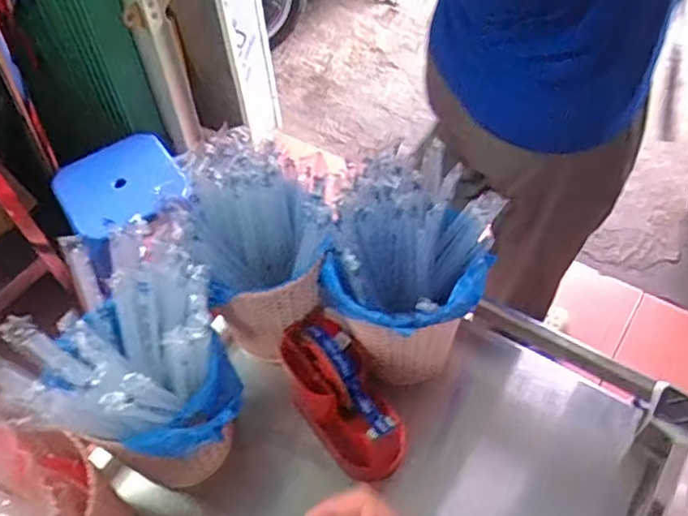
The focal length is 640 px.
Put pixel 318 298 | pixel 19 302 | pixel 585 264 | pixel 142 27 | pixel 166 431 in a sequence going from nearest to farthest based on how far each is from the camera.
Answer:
1. pixel 166 431
2. pixel 318 298
3. pixel 142 27
4. pixel 19 302
5. pixel 585 264

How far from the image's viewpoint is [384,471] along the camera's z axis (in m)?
0.63

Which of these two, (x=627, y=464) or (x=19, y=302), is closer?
(x=627, y=464)

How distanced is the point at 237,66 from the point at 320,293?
126.2cm

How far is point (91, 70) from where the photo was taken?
4.717ft

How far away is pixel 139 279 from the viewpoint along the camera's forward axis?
1.654 ft

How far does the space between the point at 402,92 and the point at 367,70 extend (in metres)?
0.22

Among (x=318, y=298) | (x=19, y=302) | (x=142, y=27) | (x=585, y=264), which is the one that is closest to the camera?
(x=318, y=298)

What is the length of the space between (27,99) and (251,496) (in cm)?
119.7

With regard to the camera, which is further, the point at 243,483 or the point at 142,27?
the point at 142,27

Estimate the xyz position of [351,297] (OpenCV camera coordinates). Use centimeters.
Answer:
(0.7, 3.5, 57.0)

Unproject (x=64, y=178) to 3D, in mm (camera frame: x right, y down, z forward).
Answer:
(-626, -177, 1432)

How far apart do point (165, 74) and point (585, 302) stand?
1200 mm

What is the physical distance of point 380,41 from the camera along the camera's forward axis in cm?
243.4

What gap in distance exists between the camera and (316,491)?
0.64 m

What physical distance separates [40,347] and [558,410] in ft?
1.66

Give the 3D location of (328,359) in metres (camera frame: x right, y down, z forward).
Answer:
(-0.014, 0.094, 0.595)

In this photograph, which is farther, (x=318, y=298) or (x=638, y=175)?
(x=638, y=175)

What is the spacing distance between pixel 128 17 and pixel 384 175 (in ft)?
3.21

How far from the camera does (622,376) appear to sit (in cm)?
64.8

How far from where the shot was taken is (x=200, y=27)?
5.348 feet

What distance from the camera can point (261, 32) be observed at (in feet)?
5.56

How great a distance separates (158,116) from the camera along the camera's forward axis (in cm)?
152.5
